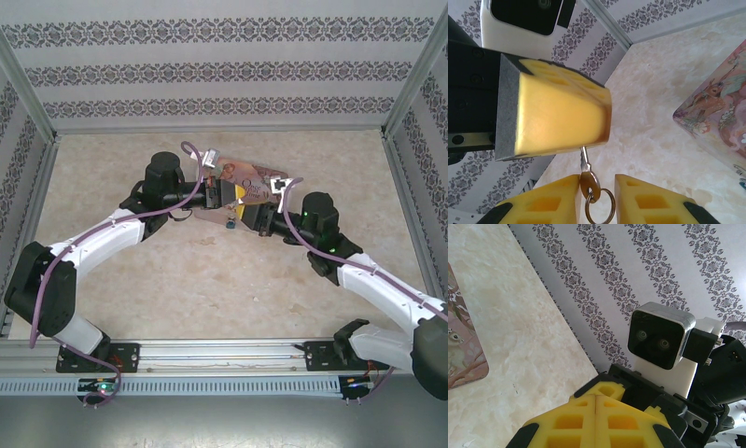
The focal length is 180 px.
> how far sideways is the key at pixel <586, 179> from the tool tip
0.6 centimetres to the left
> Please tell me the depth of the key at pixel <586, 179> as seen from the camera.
9.0 centimetres
